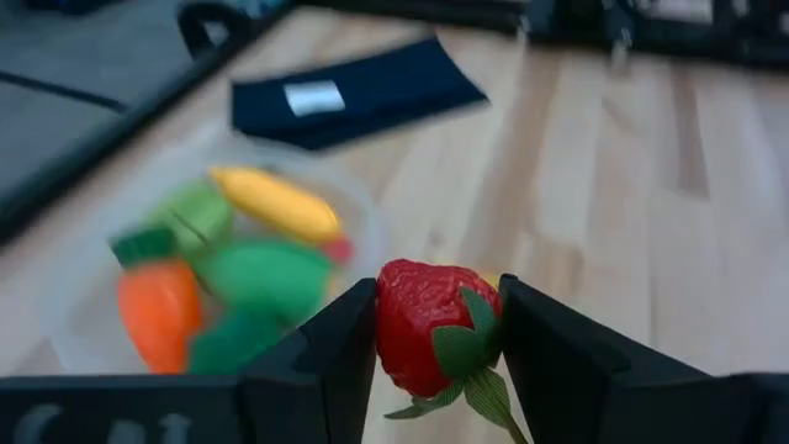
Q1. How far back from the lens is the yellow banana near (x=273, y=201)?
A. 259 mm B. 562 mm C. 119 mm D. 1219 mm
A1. A

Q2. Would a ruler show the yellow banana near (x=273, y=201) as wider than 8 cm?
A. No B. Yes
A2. A

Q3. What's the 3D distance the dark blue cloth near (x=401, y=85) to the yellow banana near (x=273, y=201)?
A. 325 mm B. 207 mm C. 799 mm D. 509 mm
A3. B

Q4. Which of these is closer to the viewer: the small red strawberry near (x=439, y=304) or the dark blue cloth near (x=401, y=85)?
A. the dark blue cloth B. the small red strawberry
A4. B

